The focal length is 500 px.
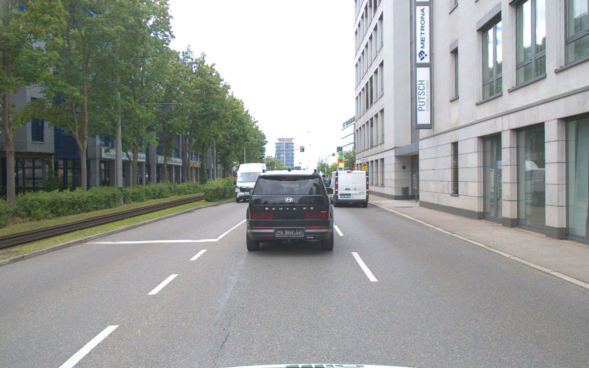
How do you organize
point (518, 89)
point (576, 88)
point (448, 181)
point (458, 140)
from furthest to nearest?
point (448, 181), point (458, 140), point (518, 89), point (576, 88)

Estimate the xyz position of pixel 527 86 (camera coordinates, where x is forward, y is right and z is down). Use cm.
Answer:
(1356, 624, -246)

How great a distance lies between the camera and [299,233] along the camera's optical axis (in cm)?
964

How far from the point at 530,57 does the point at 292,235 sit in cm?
898

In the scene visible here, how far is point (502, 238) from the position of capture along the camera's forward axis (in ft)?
40.0

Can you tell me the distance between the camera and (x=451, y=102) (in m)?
20.2

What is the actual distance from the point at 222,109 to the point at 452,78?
130 feet

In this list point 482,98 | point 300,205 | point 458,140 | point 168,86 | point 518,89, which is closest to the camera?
point 300,205

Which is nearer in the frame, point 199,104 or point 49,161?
point 49,161

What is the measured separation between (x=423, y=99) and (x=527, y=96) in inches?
372

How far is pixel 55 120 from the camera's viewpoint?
87.3 feet

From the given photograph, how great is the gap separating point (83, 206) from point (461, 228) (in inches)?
683

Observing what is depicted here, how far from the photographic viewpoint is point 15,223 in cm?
1863

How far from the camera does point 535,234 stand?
498 inches

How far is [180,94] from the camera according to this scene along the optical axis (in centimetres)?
4256

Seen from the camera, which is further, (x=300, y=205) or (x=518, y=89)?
(x=518, y=89)

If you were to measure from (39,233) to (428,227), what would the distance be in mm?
13367

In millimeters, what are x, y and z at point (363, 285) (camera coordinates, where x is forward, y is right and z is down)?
(7303, 943, 1468)

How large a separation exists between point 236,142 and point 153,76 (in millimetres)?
38006

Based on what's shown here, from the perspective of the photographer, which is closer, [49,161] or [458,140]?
[458,140]

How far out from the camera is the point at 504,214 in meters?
15.1

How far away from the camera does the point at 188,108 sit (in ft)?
144

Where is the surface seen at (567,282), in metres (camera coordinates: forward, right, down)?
(7.37, 4.00, 1.45)
